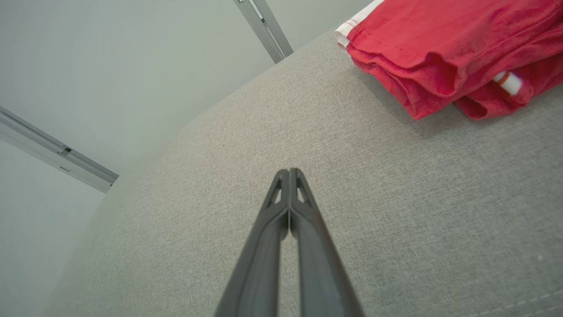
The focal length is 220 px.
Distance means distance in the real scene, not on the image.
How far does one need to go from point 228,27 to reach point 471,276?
77.9 centimetres

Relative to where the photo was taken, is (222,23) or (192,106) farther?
(192,106)

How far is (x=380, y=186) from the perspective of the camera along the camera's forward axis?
17.6cm

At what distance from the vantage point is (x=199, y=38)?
27.08 inches

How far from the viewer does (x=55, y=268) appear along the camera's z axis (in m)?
0.690

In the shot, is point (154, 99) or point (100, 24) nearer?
point (100, 24)

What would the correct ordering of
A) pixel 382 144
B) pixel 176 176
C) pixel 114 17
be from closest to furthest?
pixel 382 144 < pixel 176 176 < pixel 114 17

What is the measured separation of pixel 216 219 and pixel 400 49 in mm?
246

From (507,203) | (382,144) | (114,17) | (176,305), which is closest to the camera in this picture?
(507,203)

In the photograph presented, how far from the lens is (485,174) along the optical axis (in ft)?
0.473

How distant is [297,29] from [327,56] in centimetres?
44.1

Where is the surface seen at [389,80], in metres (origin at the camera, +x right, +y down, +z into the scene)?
(0.086, -0.060, 0.169)

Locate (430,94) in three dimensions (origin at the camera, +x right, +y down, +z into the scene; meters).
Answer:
(0.107, -0.045, 0.153)

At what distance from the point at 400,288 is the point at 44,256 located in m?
1.049

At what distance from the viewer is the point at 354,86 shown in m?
0.251

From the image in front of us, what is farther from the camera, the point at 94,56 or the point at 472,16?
the point at 94,56

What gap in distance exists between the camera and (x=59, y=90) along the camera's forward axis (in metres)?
0.758

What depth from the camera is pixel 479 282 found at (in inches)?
4.84

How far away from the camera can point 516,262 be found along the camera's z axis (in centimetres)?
11.8

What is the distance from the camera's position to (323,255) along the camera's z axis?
62mm

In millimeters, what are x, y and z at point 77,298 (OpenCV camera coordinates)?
(-342, 239, 346)

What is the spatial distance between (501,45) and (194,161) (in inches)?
14.76

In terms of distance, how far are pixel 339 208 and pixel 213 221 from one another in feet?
0.490
